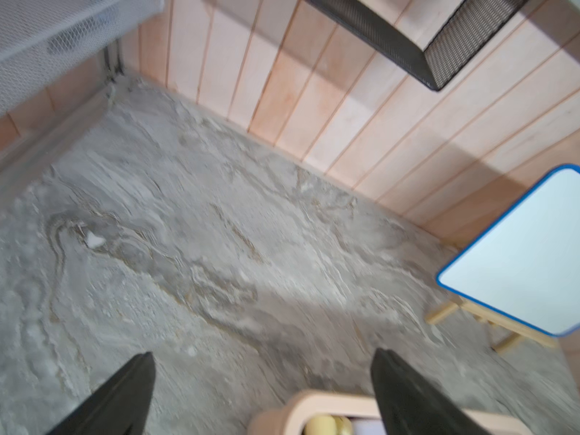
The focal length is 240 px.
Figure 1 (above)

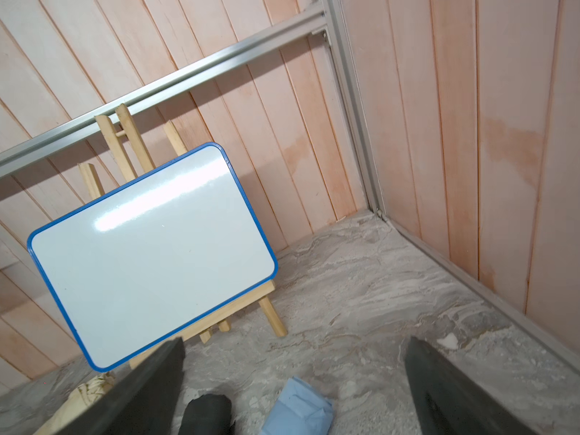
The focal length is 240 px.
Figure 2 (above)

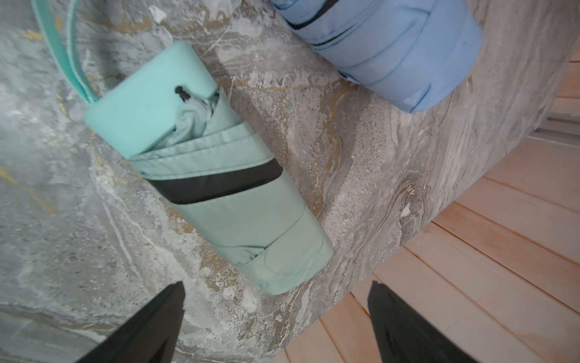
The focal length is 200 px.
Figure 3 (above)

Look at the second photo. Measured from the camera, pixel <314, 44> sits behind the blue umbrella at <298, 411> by 0.19 m.
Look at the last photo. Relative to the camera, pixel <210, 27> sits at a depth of 0.10 m.
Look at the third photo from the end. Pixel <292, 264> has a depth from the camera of 0.40 m.
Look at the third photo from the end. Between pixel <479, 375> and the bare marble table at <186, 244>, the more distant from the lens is pixel <479, 375>.
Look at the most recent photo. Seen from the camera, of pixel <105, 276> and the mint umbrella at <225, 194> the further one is pixel <105, 276>.
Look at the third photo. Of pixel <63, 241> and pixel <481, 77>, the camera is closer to pixel <63, 241>.
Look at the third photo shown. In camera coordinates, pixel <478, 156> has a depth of 0.30 m.
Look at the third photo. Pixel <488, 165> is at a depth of 0.33 m.
